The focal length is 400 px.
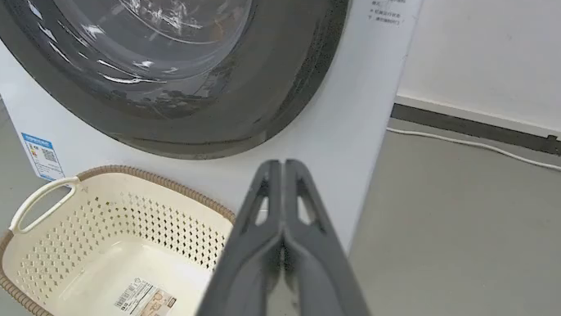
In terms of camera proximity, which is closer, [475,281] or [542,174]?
[475,281]

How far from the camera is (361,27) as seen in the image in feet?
1.258

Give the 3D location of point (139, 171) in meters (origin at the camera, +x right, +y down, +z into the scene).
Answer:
(-0.221, 0.021, 0.622)

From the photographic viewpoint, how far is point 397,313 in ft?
2.107

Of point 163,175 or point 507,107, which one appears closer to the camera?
point 163,175

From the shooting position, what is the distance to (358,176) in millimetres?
496

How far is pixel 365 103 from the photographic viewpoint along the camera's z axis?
43.3 centimetres

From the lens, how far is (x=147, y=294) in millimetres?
626

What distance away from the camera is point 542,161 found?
3.061 feet

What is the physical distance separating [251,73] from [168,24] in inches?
6.13

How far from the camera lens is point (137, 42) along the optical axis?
0.521 metres

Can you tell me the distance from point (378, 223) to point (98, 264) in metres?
0.508

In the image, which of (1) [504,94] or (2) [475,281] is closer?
(2) [475,281]

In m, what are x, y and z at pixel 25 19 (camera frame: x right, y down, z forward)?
(-0.324, -0.177, 0.492)

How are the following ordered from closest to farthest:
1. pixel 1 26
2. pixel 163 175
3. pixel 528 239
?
pixel 1 26
pixel 163 175
pixel 528 239

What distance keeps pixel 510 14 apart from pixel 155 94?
0.730 metres

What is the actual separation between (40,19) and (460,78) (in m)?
0.835

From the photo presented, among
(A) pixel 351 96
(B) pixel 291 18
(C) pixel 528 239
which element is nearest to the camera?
(B) pixel 291 18

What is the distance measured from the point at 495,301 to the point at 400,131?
458mm

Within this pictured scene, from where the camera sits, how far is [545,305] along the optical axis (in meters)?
0.665

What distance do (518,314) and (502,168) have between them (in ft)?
1.234

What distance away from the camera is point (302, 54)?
0.372 meters

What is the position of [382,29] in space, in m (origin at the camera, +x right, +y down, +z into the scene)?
(0.096, -0.122, 0.378)
